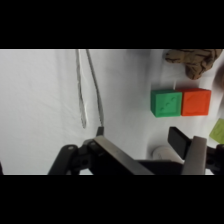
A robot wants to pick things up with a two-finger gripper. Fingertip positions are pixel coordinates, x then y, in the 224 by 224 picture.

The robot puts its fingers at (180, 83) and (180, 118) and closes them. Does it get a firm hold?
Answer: Yes

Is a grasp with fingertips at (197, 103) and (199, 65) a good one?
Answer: No

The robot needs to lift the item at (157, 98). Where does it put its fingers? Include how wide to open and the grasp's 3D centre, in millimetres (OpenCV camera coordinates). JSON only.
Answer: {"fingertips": [[175, 117], [177, 85]], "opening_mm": 76, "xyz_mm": [153, -27, 288]}

